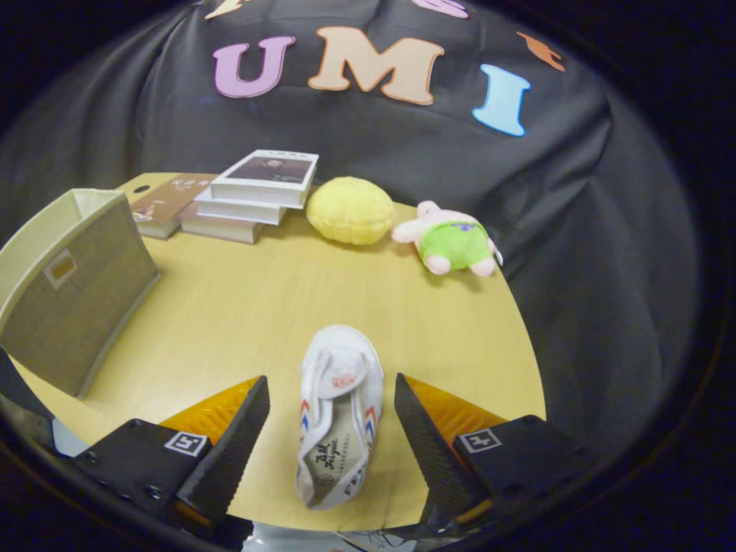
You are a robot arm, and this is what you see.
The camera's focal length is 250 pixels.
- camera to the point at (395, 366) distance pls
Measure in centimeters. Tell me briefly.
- The depth of the point at (395, 366) is 30.9 centimetres.
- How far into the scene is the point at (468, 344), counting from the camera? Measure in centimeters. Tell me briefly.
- The point at (468, 344) is at a depth of 36.2 centimetres.
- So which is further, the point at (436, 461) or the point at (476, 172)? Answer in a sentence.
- Looking at the point at (436, 461) and the point at (476, 172), the one further back is the point at (476, 172).
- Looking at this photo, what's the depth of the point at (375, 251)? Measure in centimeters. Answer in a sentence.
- The point at (375, 251) appears at a camera distance of 48.4 centimetres.
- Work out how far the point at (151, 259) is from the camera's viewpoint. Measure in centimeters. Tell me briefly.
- The point at (151, 259) sits 28.4 centimetres from the camera.
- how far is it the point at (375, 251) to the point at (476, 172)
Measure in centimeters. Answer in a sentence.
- The distance of the point at (375, 251) from the point at (476, 172) is about 48.7 centimetres.
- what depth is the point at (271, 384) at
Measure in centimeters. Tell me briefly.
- The point at (271, 384) sits 25.0 centimetres from the camera.
